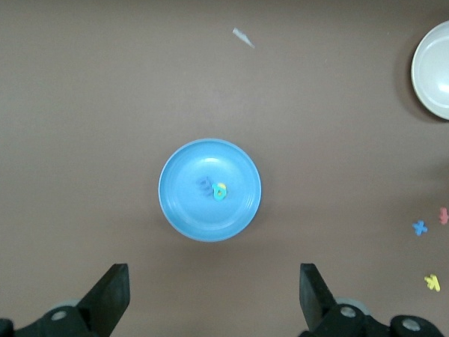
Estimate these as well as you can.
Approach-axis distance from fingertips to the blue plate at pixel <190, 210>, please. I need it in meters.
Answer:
0.40
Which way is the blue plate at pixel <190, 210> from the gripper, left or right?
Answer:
left
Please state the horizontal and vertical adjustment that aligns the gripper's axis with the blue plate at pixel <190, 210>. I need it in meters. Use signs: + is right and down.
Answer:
-0.08, 0.07
